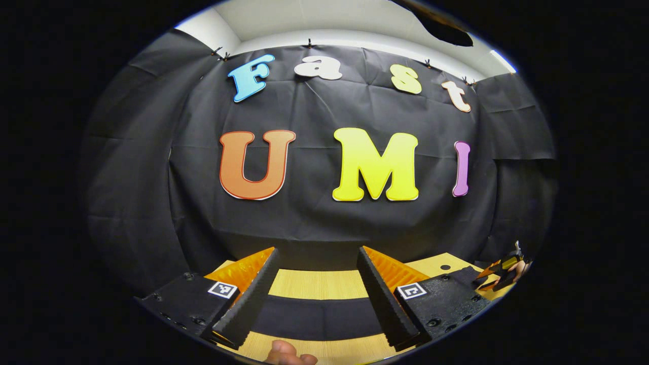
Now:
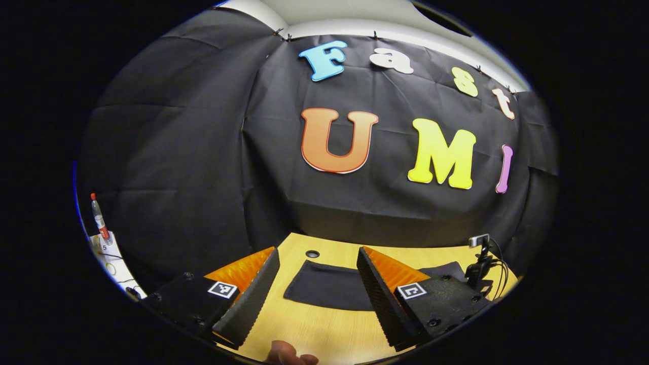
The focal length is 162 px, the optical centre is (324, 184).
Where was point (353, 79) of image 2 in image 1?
[273, 95]
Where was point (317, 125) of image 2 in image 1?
[233, 150]
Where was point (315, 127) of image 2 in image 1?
[231, 152]
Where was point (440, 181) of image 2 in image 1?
[375, 196]
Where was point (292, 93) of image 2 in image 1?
[214, 117]
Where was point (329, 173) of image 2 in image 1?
[247, 201]
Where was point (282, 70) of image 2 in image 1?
[210, 93]
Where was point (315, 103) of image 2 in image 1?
[234, 126]
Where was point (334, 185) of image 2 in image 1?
[253, 212]
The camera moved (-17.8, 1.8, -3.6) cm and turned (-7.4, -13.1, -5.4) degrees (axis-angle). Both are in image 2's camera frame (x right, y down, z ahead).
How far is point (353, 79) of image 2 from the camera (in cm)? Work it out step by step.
In image 1: (273, 95)
Lens distortion: too large to triangulate
Estimated depth: about 58.2 cm
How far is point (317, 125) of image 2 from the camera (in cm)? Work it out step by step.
In image 1: (233, 150)
Lens distortion: too large to triangulate
Estimated depth: about 62.4 cm
